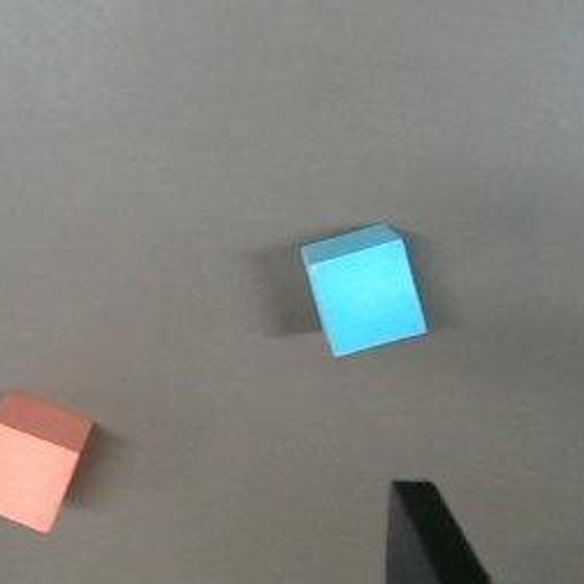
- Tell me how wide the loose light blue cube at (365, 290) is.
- about 65 mm
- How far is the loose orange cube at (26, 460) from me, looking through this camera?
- about 579 mm
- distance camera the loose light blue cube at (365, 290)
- about 552 mm
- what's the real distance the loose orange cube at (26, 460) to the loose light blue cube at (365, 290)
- about 242 mm
